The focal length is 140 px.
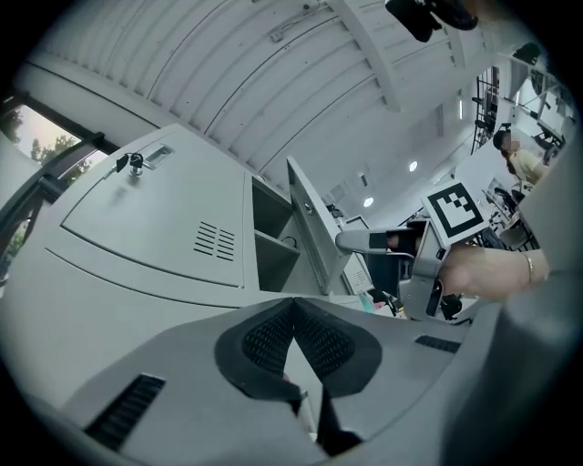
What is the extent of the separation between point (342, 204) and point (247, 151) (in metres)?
5.29

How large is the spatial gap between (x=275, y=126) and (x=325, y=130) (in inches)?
22.99

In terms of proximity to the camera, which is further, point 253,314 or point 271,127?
point 271,127

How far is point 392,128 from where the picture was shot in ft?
4.58

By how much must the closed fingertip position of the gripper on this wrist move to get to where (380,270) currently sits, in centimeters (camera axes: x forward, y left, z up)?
(6.9, -12.1, -0.5)

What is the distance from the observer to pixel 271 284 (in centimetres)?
57.2

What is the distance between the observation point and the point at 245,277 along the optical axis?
0.22 metres

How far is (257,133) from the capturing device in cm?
125.3

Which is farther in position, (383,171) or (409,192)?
(409,192)

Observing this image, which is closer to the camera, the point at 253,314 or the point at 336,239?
the point at 253,314

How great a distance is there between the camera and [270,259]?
0.52m

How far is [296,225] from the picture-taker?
1.992ft

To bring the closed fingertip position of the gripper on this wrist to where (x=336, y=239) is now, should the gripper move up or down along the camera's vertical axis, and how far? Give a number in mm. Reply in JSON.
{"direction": "up", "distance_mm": 40}

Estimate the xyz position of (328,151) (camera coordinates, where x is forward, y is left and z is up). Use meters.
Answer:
(1.581, -0.455, 1.013)

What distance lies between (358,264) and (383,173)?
229.45 inches

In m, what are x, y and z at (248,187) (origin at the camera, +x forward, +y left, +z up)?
(0.419, 0.142, 0.138)

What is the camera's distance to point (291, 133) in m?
1.33

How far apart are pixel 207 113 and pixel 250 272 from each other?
5.210 feet

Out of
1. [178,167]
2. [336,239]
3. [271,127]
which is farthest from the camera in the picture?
[271,127]

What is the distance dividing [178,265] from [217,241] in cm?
7.9

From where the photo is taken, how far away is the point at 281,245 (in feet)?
1.56

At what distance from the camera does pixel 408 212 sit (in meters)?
5.27

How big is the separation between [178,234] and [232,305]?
0.13m

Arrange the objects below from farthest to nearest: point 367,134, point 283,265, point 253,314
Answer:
point 367,134
point 283,265
point 253,314

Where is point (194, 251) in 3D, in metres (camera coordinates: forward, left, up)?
(0.176, 0.143, -0.030)

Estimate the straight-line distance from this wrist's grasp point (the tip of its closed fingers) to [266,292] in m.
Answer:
0.14

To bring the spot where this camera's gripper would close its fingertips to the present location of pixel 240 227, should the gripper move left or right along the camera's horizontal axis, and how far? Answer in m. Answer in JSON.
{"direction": "left", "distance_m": 0.121}
